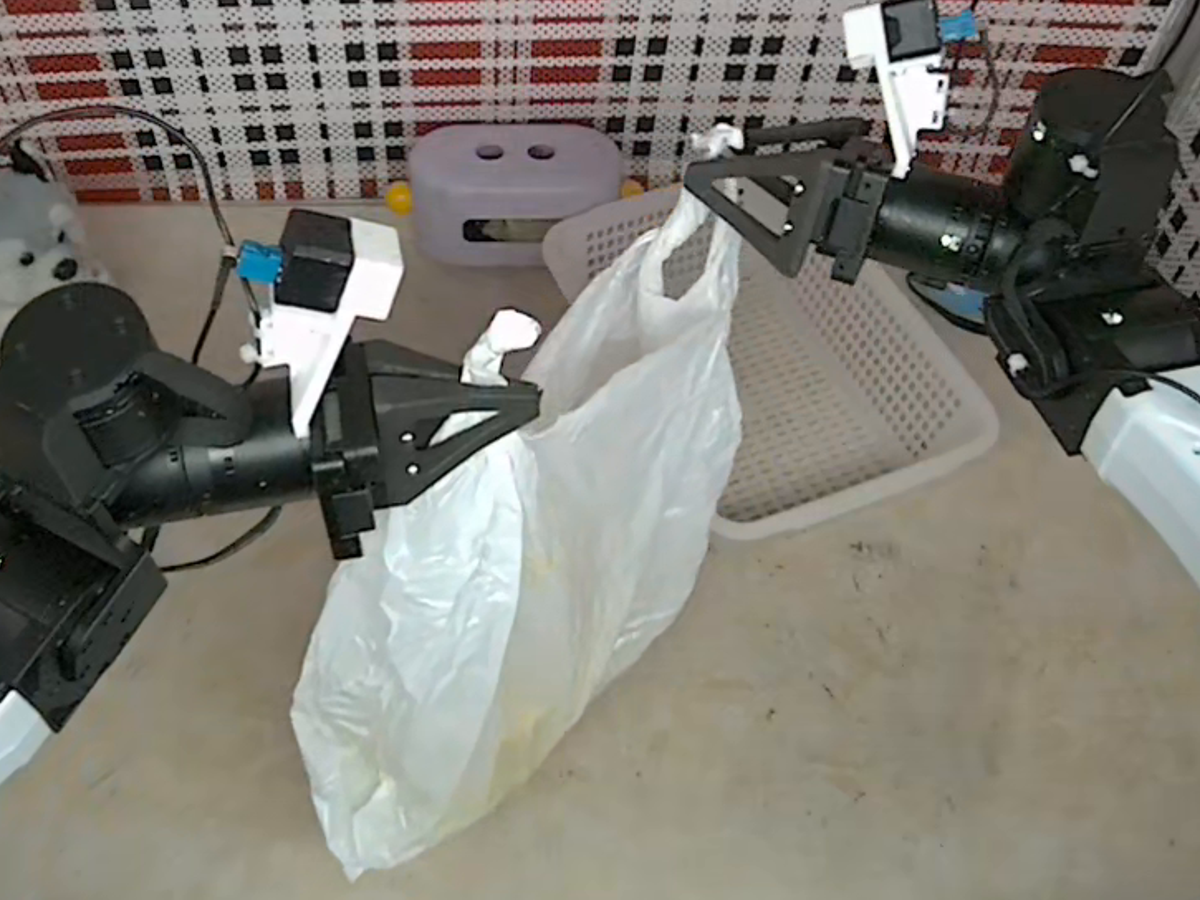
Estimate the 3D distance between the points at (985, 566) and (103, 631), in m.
0.753
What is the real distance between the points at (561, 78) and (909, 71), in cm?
58.2
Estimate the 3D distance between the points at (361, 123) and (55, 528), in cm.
74.4
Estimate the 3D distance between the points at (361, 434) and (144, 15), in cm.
72.9
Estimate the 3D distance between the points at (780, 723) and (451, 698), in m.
0.388
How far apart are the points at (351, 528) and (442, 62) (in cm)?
72.6
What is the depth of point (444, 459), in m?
0.552
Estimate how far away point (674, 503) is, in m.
0.743
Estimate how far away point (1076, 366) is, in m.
0.566
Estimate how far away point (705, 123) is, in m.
1.232
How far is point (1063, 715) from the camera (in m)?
0.913
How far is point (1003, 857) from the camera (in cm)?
84.7
